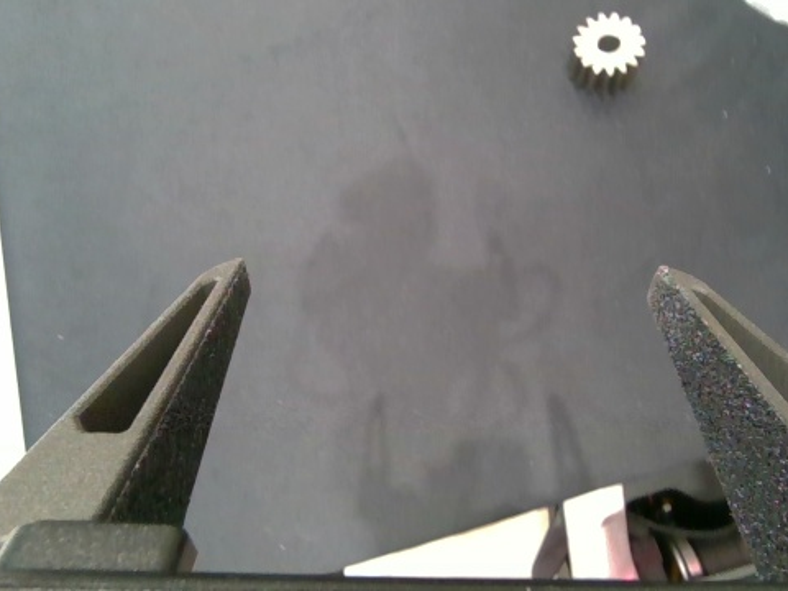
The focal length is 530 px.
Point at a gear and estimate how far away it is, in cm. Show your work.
Location: (608, 41)
Edge pixels: (575, 52), (644, 52)
Size in the image = 644 - 575 = 69 px
True size ≈ 4.2 cm
Distance = focal length × true size / size in the image = 530 × 4.2 / 69 = 32.3 cm
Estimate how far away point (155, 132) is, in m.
0.378
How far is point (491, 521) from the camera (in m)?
0.302
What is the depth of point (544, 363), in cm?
31.7
